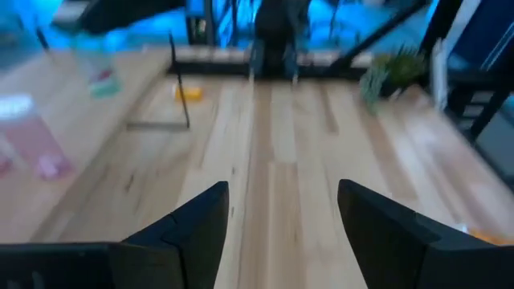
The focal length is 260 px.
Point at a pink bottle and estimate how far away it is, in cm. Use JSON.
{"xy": [24, 128], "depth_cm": 17.7}
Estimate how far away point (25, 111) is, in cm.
17.5
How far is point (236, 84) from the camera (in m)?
0.636
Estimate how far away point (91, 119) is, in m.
0.266
